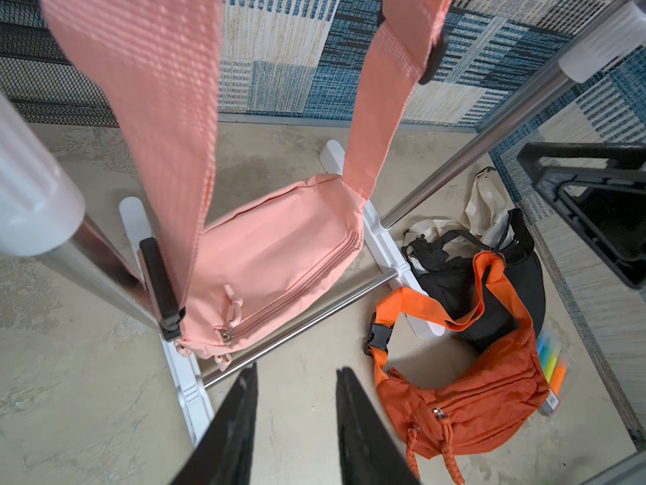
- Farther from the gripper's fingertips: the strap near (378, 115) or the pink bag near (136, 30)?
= strap
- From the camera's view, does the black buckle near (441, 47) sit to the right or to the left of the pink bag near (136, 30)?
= right
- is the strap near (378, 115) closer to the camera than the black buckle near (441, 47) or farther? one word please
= farther
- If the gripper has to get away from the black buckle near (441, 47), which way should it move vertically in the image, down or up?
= down
